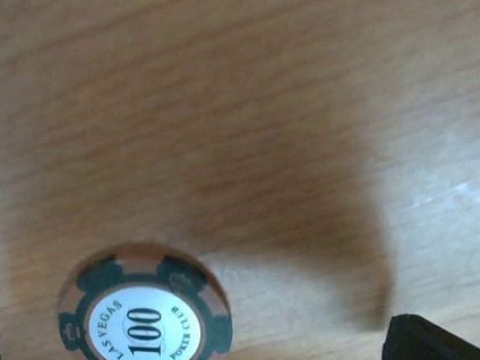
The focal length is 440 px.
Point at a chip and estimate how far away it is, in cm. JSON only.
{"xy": [144, 316], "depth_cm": 10.0}
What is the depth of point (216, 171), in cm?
8.8
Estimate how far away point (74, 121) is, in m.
0.085
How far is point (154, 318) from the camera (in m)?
0.100
